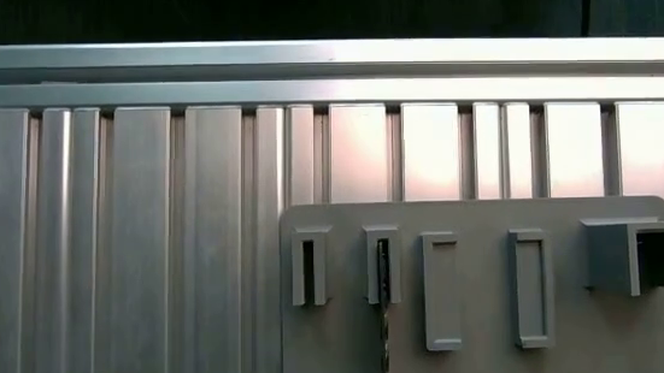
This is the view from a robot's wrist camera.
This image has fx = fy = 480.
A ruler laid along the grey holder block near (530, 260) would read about 5.9 centimetres.
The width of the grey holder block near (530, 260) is 2.0 centimetres.
